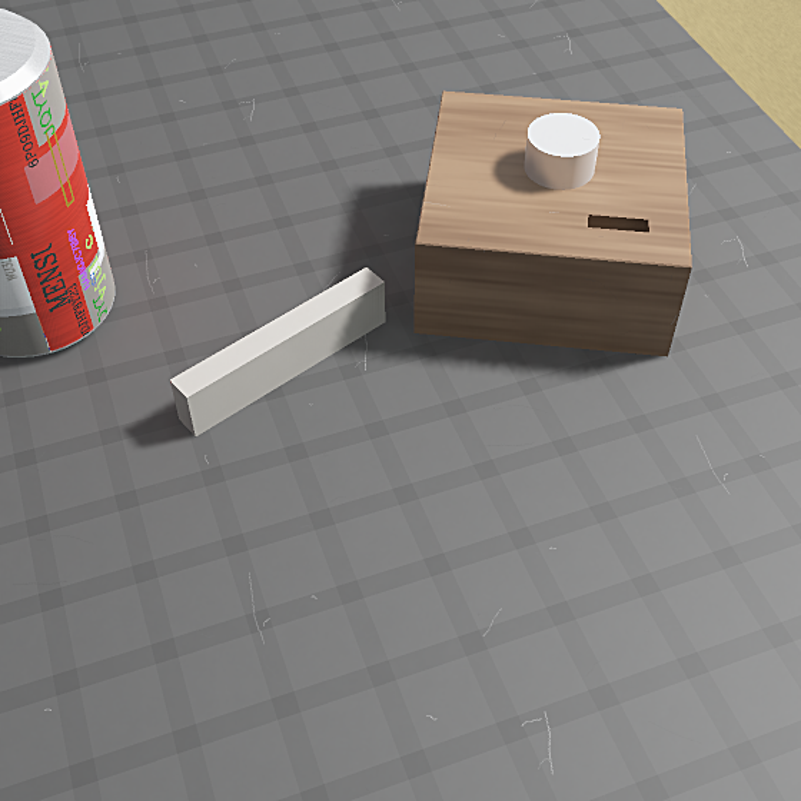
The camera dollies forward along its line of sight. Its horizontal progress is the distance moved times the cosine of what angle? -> ~50°
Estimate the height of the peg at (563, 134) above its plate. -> ~1.6 cm
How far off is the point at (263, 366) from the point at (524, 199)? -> ~12.2 cm
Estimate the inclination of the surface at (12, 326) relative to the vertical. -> ~0°
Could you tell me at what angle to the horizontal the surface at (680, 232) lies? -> ~0°
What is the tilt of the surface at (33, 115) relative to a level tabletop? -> ~90°
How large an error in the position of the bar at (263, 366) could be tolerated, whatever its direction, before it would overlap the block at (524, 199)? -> ~1.3 cm
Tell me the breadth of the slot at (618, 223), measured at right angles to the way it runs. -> ~0.8 cm
